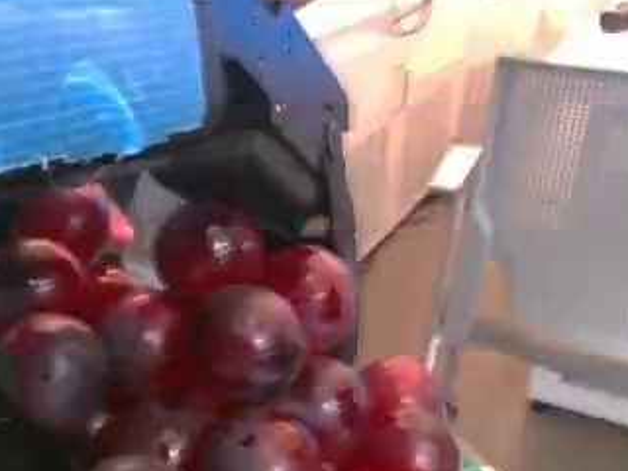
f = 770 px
[request] How much more depth does the spot at <564, 407> have than the spot at <601, 146> (m)? No need to be exact.
[reply] 0.9
[request] I want to know how far the spot at <574, 409> is from the camera. Measure in m. No need to be exact.
[reply] 1.8
[request] Tell me the distance from the viewpoint to the spot at <615, 87>. Measure in m. No need to be exact.
[reply] 0.9
[request] So how far is the spot at <574, 409> from the spot at <615, 87> (m)? No need to be exact.
[reply] 1.1
[request] Measure how far the spot at <601, 146> and the spot at <564, 407> are from each other. Measure in m. No need to be exact.
[reply] 1.0
